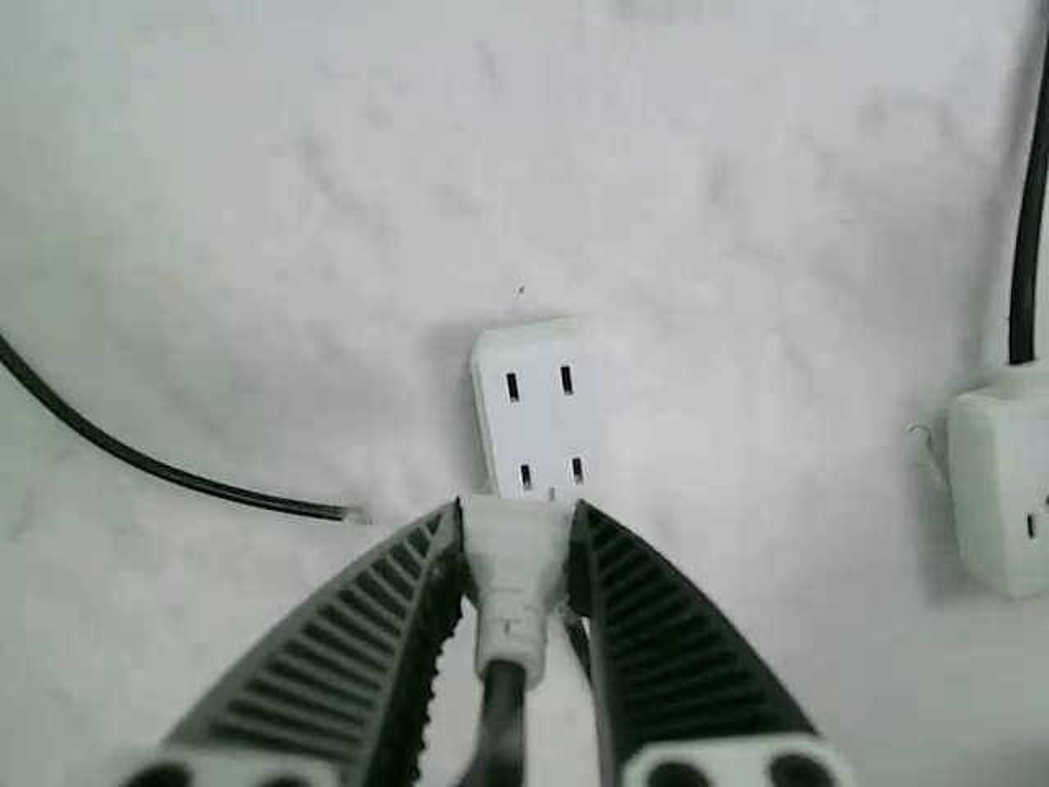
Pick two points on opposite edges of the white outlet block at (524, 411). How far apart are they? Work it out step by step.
True size: about 2.8 cm
Edge pixels: (479, 419), (594, 400)
Apparent size = sqrt((594 - 479)^2 + (419 - 400)^2) = 117 px
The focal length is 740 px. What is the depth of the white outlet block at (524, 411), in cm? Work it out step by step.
Depth = focal length * true size / apparent size = 740 * 2.8 / 117 = 17.7 cm
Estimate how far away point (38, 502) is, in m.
0.205
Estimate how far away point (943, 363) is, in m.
0.181
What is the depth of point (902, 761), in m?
0.220
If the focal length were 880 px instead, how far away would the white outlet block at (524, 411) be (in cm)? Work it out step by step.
Depth = focal length * true size / apparent size = 880 * 2.8 / 117 = 21.1 cm
